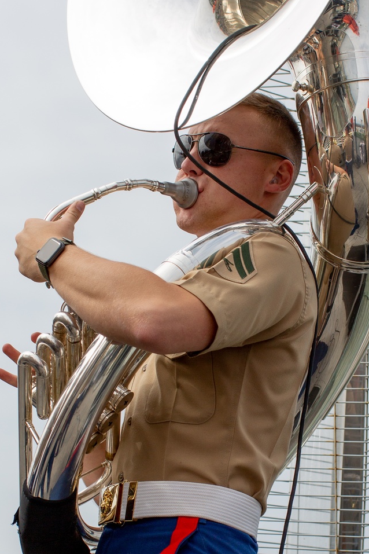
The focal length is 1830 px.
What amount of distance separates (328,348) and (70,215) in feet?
3.48

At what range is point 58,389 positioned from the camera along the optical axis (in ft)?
11.8

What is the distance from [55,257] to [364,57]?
117 centimetres

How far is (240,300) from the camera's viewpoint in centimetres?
321

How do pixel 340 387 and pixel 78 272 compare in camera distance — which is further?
pixel 340 387

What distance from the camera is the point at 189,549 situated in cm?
310

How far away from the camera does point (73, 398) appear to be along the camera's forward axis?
336cm

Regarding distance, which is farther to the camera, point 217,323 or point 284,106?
point 284,106

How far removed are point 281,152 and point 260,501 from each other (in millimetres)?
962

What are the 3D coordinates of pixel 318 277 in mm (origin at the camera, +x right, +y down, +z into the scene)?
(324, 0, 4411)

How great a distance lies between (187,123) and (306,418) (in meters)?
1.16

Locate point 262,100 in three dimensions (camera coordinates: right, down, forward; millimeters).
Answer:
(176, -396, 4094)

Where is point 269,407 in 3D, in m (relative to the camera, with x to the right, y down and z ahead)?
(0.16, 0.24, 3.41)

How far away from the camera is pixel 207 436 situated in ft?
10.7

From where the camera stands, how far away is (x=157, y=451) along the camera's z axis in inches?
129

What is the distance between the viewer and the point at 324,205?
421 cm

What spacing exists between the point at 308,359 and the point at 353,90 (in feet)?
2.32

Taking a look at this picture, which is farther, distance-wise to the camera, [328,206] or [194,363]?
[328,206]

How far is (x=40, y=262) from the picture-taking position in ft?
10.9

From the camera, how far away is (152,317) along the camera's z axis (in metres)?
3.01

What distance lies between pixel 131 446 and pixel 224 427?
214mm
